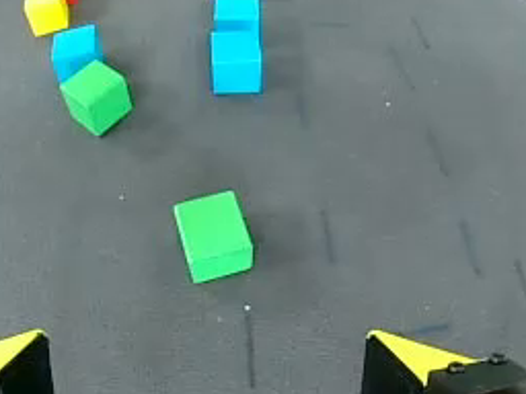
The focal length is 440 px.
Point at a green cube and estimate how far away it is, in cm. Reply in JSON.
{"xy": [212, 226], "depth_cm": 19.7}
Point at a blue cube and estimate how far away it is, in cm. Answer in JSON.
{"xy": [74, 52], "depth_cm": 26.5}
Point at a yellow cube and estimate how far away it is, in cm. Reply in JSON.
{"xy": [42, 5], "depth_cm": 30.2}
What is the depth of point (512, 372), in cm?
6.4
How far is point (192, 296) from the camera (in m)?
0.210
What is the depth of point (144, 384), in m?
0.187
